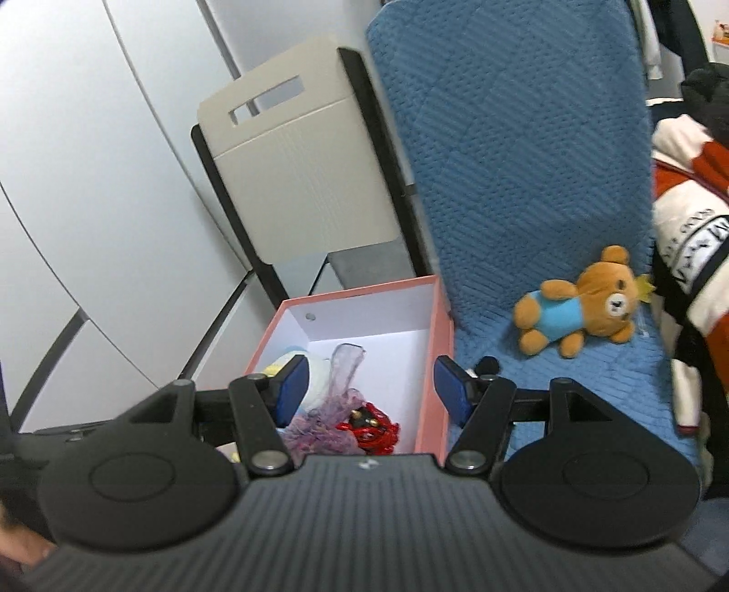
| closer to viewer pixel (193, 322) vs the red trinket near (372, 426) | The red trinket near (372, 426). |
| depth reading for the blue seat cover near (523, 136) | 36.9 centimetres. |
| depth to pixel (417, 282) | 53.3 centimetres. |
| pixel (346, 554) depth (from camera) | 3.5 centimetres. |
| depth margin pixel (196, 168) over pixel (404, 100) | 24.8 centimetres. |
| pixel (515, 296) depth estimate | 50.7 centimetres. |
